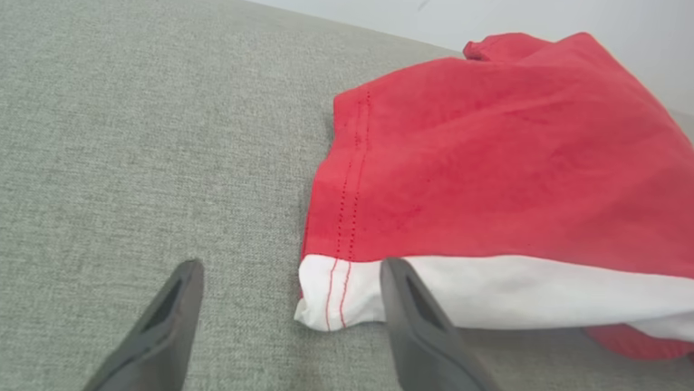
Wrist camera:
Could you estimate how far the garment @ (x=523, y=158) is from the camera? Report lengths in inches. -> 7.6 inches
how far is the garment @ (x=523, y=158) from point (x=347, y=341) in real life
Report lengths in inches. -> 4.1 inches
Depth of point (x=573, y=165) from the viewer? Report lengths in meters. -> 0.192 meters
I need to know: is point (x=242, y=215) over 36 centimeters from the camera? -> no
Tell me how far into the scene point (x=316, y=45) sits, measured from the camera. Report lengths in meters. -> 0.336 meters
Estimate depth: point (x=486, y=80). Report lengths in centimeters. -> 21.5 centimeters
